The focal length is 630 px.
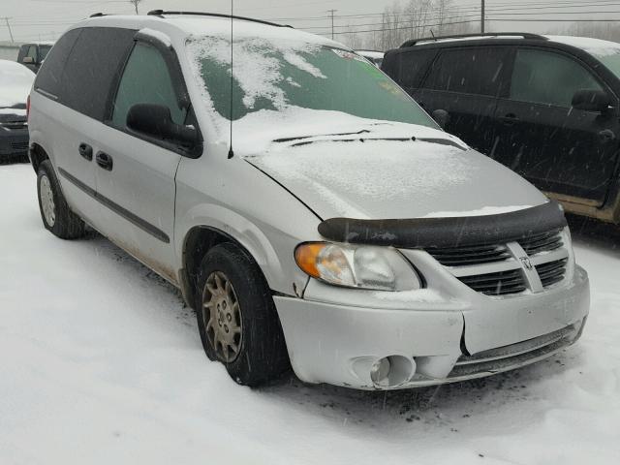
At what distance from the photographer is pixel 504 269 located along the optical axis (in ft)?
8.43

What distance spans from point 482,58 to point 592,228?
199 cm

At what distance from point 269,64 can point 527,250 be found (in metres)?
1.78

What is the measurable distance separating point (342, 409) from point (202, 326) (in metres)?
0.81

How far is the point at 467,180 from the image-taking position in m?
2.98

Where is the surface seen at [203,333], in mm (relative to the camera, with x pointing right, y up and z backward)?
(-529, -505, -3143)

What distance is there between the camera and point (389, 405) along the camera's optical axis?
2.89m

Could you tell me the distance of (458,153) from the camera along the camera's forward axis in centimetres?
338

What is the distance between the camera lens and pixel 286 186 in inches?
107

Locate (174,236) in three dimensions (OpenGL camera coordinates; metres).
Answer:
(-0.69, -0.02, -3.23)

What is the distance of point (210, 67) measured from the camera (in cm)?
340

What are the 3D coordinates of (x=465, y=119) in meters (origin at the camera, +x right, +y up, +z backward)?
(1.53, 1.11, -6.22)

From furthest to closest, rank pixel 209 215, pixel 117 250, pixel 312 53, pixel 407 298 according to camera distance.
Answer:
pixel 117 250
pixel 312 53
pixel 209 215
pixel 407 298

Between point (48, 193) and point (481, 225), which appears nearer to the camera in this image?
point (481, 225)

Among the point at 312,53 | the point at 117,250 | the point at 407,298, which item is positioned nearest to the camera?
the point at 407,298

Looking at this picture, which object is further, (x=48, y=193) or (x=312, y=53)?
(x=48, y=193)

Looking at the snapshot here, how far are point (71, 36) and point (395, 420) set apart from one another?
396cm

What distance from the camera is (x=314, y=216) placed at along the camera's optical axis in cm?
256

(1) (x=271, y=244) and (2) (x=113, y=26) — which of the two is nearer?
(1) (x=271, y=244)

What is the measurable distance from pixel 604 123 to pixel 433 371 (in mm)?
3544

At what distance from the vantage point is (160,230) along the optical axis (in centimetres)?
338

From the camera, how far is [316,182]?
2.74 m

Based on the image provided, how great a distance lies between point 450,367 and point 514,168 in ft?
12.1
